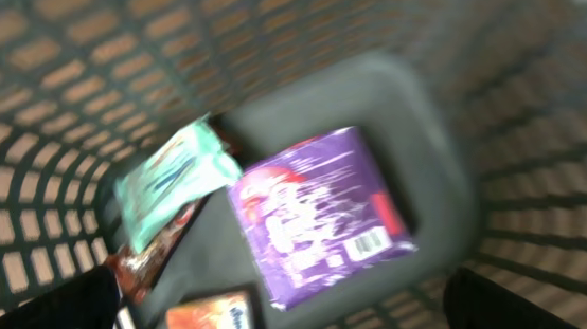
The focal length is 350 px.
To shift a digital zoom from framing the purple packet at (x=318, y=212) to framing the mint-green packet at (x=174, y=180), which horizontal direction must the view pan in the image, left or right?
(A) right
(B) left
B
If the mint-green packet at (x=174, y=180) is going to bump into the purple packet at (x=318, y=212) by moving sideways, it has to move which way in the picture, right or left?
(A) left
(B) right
B
